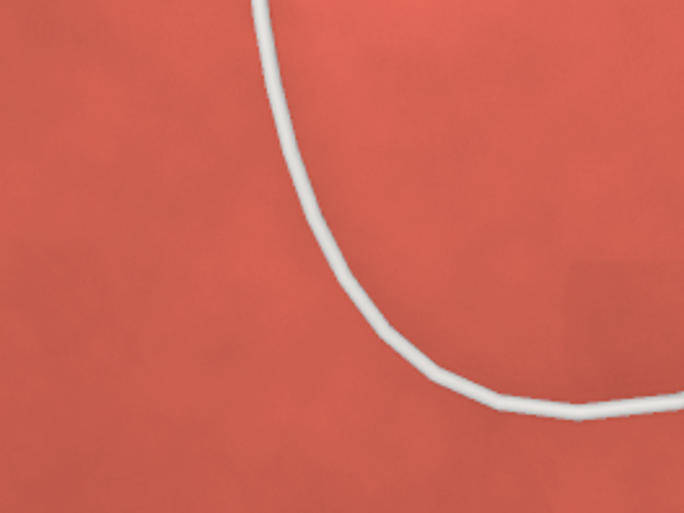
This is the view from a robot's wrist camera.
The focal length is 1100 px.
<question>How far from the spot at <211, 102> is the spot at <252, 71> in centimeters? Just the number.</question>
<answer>1.8</answer>
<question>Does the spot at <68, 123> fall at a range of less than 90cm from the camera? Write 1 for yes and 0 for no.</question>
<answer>1</answer>
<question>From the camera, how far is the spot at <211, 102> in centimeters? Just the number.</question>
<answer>36.5</answer>
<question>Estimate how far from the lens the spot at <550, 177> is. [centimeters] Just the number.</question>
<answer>35.2</answer>
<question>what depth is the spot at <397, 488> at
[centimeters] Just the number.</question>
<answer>39.0</answer>
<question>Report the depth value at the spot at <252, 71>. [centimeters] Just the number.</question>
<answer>35.9</answer>
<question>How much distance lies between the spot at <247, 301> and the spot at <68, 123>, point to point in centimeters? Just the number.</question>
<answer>8.5</answer>
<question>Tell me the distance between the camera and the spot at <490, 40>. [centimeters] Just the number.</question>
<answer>34.4</answer>
